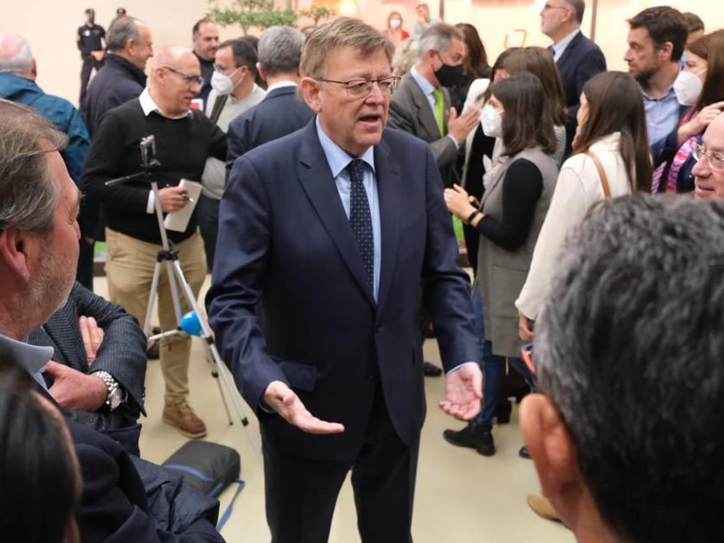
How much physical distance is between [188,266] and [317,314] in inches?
77.3

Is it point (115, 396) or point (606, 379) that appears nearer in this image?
point (606, 379)

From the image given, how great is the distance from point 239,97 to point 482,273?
6.96ft

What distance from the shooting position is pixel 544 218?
286 cm

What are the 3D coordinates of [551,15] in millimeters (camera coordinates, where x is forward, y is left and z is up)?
(4889, -1266, 1712)

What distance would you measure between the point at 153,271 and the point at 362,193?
6.35 ft

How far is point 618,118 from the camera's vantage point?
2.58 m

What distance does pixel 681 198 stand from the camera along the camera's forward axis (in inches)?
28.0

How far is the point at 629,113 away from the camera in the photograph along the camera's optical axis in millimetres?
2581

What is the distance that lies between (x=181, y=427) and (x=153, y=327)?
1249 mm

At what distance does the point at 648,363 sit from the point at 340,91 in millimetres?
1389

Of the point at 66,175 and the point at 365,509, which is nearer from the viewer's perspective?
the point at 66,175

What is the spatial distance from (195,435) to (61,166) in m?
2.48

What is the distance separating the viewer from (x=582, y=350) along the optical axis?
0.64 meters

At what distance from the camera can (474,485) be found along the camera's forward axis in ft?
10.2

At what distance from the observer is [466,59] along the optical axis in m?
4.93

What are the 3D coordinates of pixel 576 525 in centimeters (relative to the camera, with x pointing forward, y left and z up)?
(72, -21, -25)

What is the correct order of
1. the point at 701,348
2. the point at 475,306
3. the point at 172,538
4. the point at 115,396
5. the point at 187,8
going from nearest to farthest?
1. the point at 701,348
2. the point at 172,538
3. the point at 115,396
4. the point at 475,306
5. the point at 187,8

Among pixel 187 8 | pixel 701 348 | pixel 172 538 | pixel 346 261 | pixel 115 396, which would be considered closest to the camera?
pixel 701 348

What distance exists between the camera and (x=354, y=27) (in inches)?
75.1

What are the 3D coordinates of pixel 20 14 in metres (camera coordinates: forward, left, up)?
(10.46, 5.03, 3.79)

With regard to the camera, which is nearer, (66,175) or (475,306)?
(66,175)

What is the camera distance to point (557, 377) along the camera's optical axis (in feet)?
2.21
